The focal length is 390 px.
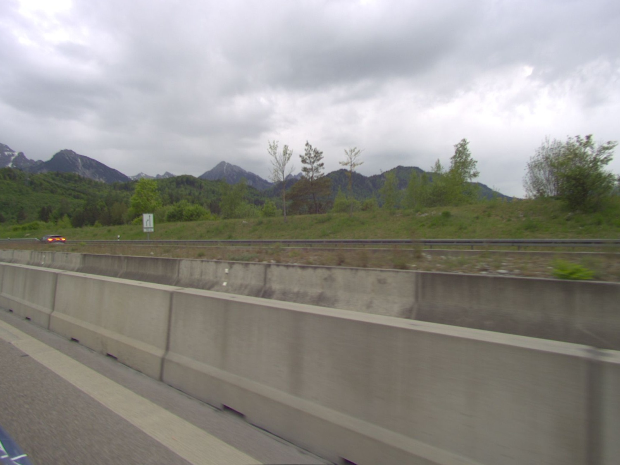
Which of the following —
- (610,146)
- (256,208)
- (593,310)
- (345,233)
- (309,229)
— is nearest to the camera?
(593,310)

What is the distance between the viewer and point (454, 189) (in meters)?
32.7

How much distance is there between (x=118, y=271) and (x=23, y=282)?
587 centimetres

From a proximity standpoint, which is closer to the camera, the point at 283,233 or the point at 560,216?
the point at 560,216

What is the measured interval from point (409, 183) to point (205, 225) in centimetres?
2451

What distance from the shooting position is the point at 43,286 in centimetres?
645

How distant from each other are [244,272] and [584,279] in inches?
248

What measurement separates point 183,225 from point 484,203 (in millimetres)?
35007

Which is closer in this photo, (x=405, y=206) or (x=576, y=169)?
(x=576, y=169)

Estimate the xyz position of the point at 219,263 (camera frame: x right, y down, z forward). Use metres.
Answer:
(-2.23, 0.74, 9.45)

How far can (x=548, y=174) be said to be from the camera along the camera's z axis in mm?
28569

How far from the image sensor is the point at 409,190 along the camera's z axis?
34.5 meters

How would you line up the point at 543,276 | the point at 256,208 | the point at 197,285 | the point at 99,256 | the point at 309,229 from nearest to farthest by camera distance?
the point at 543,276, the point at 197,285, the point at 99,256, the point at 309,229, the point at 256,208

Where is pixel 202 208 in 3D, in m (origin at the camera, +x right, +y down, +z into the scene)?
(-15.98, -3.42, 56.56)

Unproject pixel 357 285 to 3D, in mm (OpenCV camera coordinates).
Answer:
(839, 922, 6952)

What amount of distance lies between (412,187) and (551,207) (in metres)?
11.9

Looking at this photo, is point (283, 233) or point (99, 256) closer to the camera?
point (99, 256)

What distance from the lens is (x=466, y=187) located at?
1316 inches

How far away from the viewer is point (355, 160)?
32.3m

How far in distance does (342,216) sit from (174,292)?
2556cm

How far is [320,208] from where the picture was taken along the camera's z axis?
46.4 meters

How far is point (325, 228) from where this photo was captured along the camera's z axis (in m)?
32.8

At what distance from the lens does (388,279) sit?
21.6 ft
